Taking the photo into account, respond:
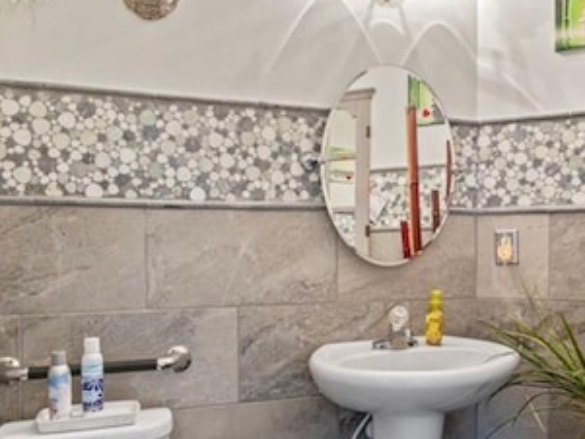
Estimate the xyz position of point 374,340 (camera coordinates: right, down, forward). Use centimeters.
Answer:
(27, 40, 178)

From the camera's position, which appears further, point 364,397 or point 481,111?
point 481,111

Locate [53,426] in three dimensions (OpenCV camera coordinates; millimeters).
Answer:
(-572, 505, 1367)

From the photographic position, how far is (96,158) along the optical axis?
1.63 metres

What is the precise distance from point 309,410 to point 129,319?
24.6 inches

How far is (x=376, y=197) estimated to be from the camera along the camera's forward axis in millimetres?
1843

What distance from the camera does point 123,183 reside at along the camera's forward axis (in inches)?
64.8

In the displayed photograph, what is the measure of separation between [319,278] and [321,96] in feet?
1.94

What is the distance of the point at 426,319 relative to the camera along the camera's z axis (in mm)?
1801

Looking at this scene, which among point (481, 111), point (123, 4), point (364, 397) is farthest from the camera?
point (481, 111)

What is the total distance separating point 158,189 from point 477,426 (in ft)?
4.42

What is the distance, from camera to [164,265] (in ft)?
5.43

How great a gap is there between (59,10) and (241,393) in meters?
1.19

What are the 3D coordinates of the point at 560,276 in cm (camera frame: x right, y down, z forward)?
(89, 19, 177)

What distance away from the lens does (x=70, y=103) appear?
64.0 inches

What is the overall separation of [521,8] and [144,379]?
68.5 inches

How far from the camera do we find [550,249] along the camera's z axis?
1801mm

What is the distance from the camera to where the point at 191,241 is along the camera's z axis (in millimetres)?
1680

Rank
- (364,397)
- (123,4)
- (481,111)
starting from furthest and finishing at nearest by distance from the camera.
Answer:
1. (481,111)
2. (123,4)
3. (364,397)

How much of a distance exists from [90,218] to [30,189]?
0.55 ft

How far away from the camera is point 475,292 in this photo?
1941 mm

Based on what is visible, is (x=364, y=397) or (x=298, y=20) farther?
(x=298, y=20)
